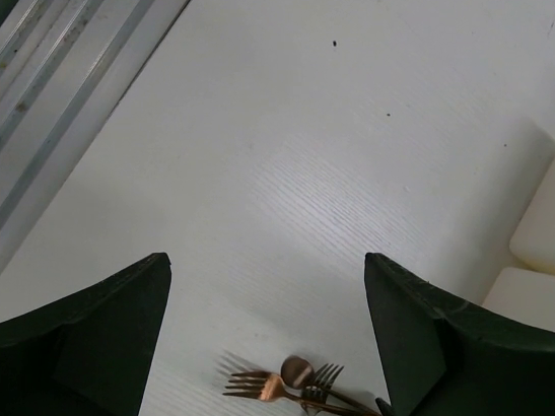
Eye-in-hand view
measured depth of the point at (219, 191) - 333 mm
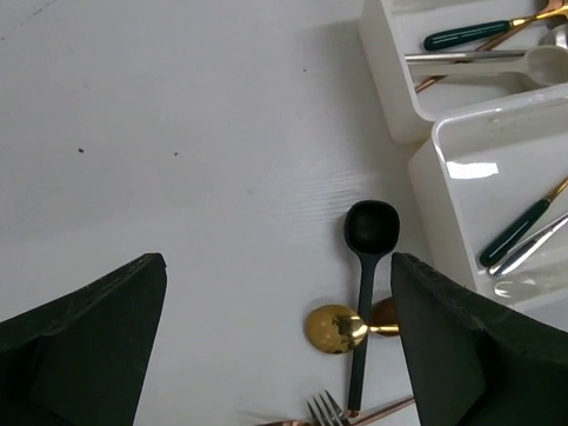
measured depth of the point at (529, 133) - 403 mm
